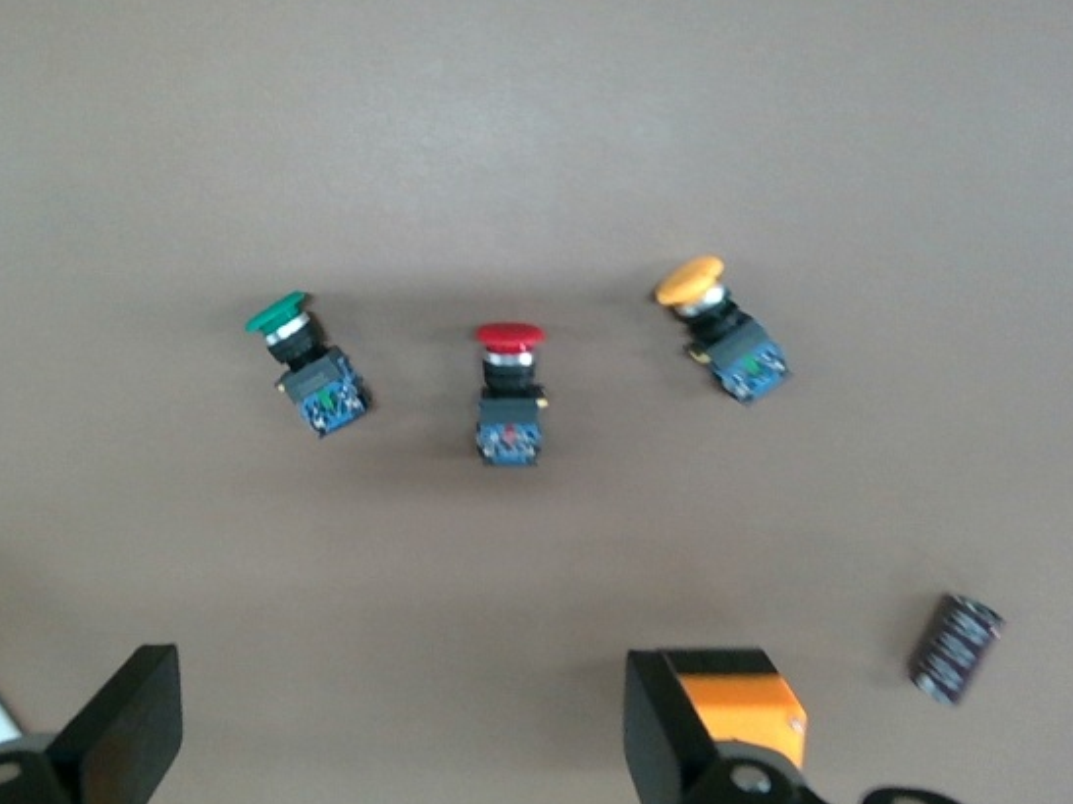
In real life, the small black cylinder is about 2.6 inches long.
